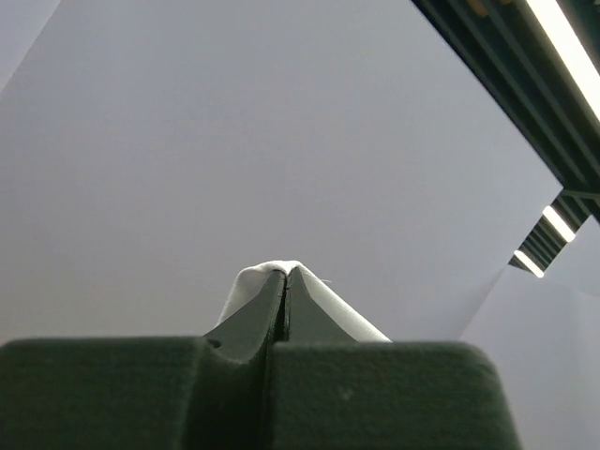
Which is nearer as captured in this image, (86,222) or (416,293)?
(86,222)

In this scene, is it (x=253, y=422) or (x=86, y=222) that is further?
(x=86, y=222)

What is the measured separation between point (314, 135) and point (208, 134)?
0.715 feet

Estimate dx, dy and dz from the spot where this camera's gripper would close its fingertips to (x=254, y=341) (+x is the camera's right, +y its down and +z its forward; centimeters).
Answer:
(-0.4, 0.5, -7.3)

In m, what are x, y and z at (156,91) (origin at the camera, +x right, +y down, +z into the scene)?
(-0.266, -0.251, 0.662)

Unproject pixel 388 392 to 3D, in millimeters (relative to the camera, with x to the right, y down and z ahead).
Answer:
(7, 14, 30)

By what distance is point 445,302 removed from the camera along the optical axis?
3.336 feet

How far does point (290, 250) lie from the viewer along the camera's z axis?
0.821 m

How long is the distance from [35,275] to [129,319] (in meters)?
0.185

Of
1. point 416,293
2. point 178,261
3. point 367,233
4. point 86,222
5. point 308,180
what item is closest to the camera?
point 86,222

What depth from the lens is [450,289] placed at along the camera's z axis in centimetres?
101.1

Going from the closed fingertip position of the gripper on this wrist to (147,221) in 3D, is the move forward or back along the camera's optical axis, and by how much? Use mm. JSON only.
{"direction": "forward", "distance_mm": 559}

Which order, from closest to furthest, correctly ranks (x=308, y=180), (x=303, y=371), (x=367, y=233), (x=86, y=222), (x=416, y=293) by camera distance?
(x=303, y=371)
(x=86, y=222)
(x=308, y=180)
(x=367, y=233)
(x=416, y=293)

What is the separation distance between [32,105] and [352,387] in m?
0.763

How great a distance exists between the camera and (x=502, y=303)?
1.027 meters

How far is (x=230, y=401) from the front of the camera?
0.050 meters

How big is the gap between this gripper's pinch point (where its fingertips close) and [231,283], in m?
0.671

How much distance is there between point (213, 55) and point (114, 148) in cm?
24.8

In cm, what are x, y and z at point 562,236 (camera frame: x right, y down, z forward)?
(83.9, 2.3, 116.9)

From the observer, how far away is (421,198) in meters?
0.903

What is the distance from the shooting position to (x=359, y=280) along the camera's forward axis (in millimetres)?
899

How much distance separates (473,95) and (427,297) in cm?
52.6

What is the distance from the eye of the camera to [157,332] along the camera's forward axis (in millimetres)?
762

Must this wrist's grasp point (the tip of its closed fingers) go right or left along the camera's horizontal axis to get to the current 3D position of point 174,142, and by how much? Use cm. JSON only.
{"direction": "left", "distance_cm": 23.5}

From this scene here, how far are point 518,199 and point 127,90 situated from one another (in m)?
1.006

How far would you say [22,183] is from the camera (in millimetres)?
622

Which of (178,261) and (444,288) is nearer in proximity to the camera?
(178,261)
